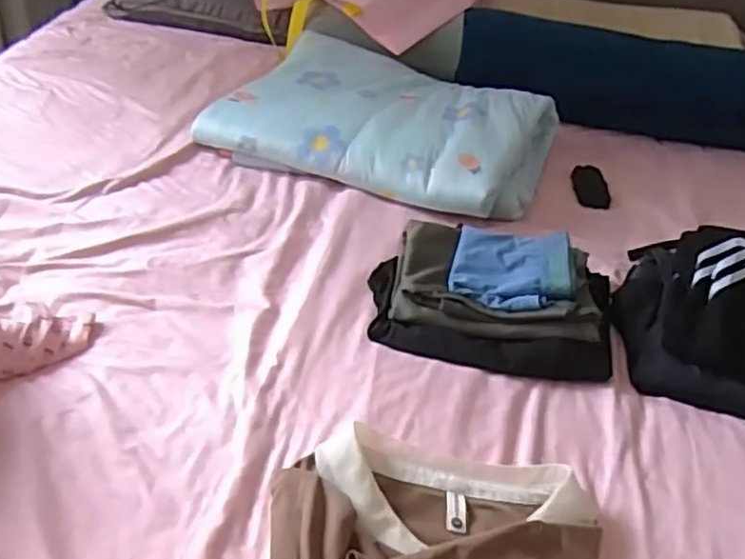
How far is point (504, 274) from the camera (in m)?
0.838
